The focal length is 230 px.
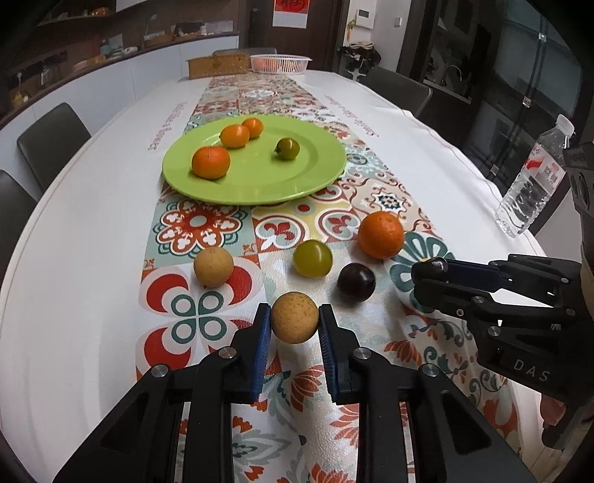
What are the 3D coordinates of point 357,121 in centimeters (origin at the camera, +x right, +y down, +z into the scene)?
(12.7, -26.3, 39.3)

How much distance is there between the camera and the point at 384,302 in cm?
16.1

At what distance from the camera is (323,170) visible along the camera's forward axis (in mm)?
229

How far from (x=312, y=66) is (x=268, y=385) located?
2.58 m

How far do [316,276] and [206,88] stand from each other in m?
0.71

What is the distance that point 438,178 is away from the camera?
0.969ft

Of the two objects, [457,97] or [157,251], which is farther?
[457,97]

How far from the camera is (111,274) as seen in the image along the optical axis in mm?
152

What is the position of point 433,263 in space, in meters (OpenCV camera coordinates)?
(0.097, 0.008, 0.138)

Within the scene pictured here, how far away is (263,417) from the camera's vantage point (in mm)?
108

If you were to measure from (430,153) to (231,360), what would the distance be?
46.5cm

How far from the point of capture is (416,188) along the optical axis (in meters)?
0.26

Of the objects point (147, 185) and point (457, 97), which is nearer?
point (147, 185)

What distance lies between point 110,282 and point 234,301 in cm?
11.6

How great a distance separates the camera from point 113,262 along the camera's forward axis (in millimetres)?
158

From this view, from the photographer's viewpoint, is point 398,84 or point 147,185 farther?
point 398,84

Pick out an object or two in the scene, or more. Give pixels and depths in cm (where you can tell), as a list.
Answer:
- patterned runner (223, 230): 18.8 cm
- water bottle (535, 182)
- green plate (316, 175): 22.3 cm
- counter (85, 208)
- tan round fruit (294, 321): 10.6 cm

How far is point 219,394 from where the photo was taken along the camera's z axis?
0.189 ft
